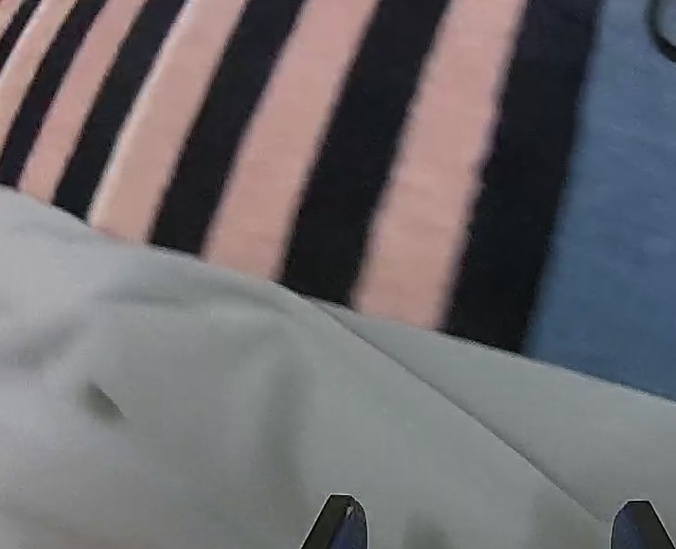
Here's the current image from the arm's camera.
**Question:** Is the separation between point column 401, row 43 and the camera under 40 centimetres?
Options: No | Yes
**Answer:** Yes

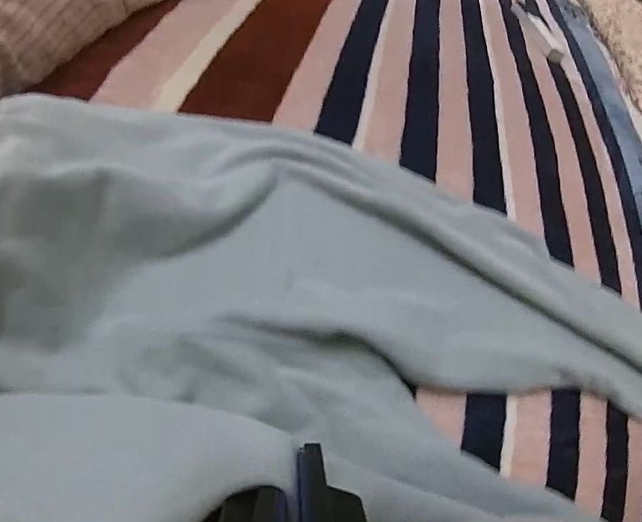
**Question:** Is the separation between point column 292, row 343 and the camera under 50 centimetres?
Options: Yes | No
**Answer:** Yes

